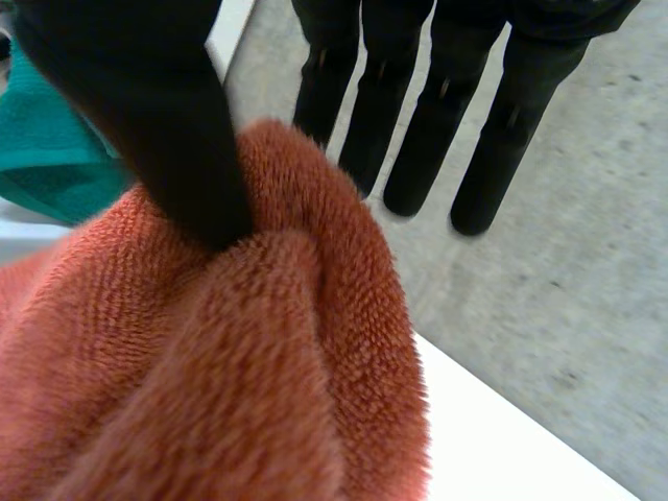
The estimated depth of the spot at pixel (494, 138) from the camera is 12 cm.
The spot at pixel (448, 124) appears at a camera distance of 13 cm.
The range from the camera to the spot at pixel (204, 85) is 6 cm.
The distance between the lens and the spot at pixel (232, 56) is 82 cm.
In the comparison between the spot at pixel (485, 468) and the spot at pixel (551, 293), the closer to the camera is the spot at pixel (485, 468).
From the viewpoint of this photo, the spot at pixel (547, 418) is 54 cm away.
